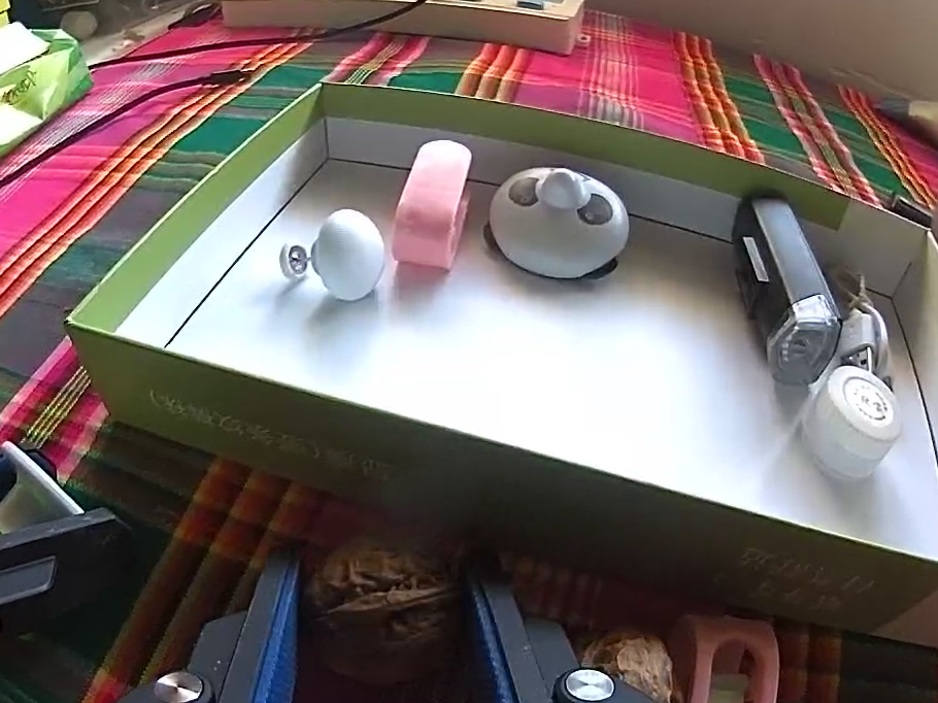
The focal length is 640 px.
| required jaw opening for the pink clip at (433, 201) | 20 millimeters |
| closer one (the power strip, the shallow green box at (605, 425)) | the shallow green box |
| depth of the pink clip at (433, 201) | 183 millimeters |
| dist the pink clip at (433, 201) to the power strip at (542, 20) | 245 millimeters |
